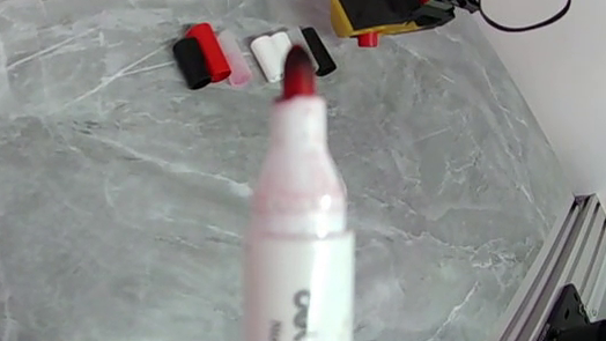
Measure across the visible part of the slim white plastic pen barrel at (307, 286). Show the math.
Real size ≈ 1.4 cm
Edges: (244, 286), (353, 286)
Size in pixels = 353 − 244 = 109 px
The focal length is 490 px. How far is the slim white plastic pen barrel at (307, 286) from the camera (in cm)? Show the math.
Distance from the camera = focal length × real size / size in pixels = 490 × 1.4 / 109 = 6.3 cm
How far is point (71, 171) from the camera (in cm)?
23.4
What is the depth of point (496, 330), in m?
0.380
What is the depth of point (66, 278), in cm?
21.4
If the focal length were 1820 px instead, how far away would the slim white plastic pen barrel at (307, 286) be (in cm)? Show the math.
Distance from the camera = focal length × real size / size in pixels = 1820 × 1.4 / 109 = 23.4 cm
